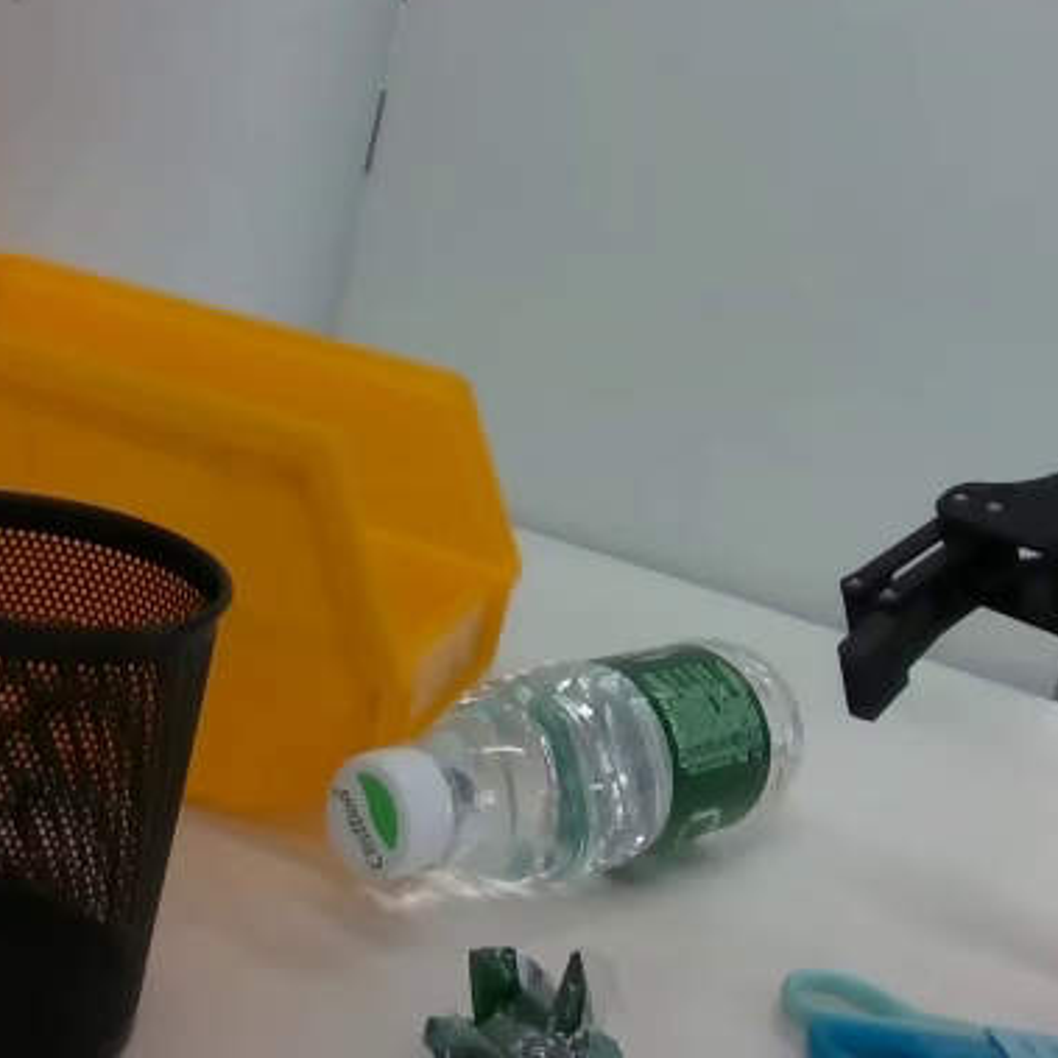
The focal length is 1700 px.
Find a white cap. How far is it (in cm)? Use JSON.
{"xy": [389, 813], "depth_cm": 43.5}
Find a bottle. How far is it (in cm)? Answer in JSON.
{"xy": [562, 771], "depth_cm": 46.9}
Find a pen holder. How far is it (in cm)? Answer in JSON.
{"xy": [18, 640], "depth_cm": 31.9}
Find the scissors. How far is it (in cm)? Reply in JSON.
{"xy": [841, 1014], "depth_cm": 43.8}
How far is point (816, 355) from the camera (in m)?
0.834
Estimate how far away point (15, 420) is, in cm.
47.8
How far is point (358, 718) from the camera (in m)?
0.468
